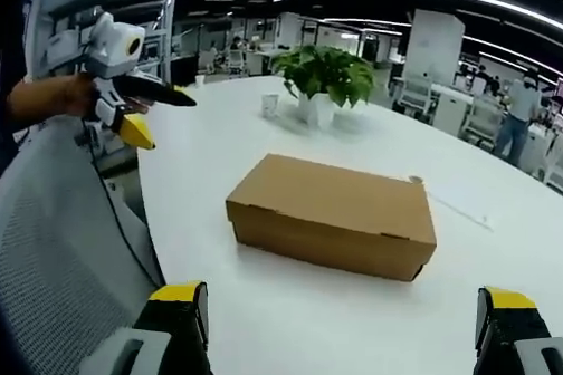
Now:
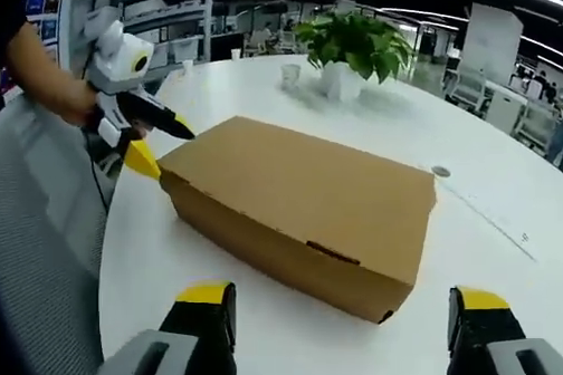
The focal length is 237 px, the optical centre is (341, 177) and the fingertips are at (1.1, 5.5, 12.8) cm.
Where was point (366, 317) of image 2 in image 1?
[402, 278]
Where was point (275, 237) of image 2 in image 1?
[341, 233]
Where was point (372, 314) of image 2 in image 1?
[406, 273]
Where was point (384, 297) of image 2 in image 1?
[418, 258]
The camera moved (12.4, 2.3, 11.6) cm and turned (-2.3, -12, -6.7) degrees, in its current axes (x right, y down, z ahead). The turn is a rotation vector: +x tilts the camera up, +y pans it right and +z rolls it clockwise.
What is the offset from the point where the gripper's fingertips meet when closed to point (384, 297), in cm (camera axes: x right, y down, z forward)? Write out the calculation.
Same point in image 1: (418, 258)
Lens distortion: too large to triangulate
Depth by eye ≈ 16.1 cm
Right of the camera ≈ 3.3 cm
Down from the camera ≈ 9.1 cm
From the fingertips = (right, down, depth) - fingertips = (3.3, 9.1, 16.1) - (1.1, 5.5, 12.8) = (2.2, 3.6, 3.3) cm
Between the fingers? no
